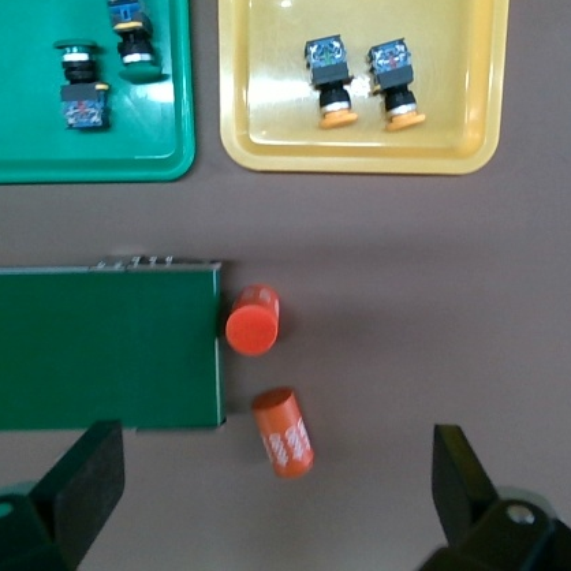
The orange cylinder seen at <282, 430>: still ahead of the fingertips after they advance 24 centimeters in the direction they face?
yes
If the gripper were to line up with the orange cylinder seen at <282, 430>, would it shift left or right?
left
